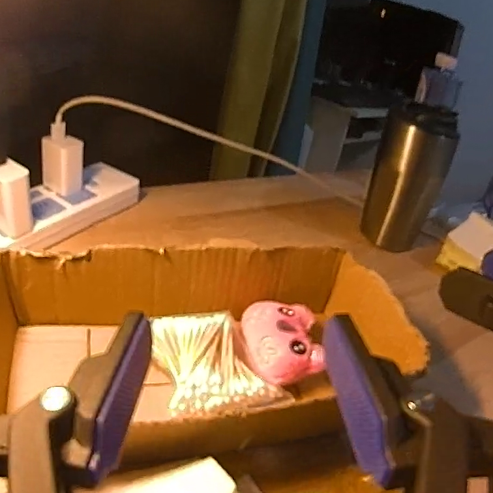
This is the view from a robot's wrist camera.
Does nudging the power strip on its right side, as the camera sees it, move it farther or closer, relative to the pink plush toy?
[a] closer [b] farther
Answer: [b] farther
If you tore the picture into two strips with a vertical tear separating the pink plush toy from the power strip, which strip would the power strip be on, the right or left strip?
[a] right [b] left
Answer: [b] left
